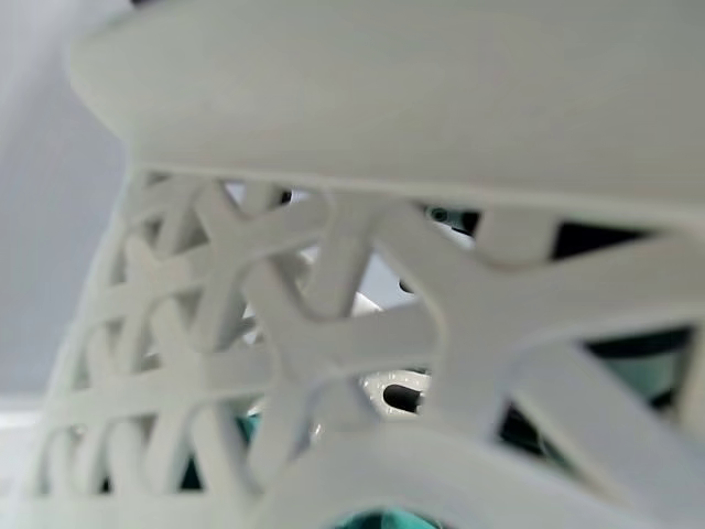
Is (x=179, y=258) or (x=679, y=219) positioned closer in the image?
(x=679, y=219)

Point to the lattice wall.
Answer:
(332, 332)

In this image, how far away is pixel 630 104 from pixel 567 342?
0.181ft

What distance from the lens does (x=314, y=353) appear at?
0.116 m

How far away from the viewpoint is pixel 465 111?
90 mm

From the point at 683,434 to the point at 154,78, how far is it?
6.77 inches

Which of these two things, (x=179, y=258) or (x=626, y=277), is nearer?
(x=626, y=277)

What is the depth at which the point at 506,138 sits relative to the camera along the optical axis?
89 mm

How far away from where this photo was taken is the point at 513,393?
0.209ft

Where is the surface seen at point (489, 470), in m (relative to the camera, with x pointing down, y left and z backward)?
(0.034, -0.024, -0.064)

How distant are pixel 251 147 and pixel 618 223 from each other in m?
0.109

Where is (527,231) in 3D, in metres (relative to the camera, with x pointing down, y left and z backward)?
(-0.011, -0.035, -0.072)

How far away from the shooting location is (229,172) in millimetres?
127

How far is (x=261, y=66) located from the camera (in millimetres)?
105

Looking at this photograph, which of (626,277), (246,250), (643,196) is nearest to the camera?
(626,277)

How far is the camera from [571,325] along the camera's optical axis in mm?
61

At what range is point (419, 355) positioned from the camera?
7.0 centimetres
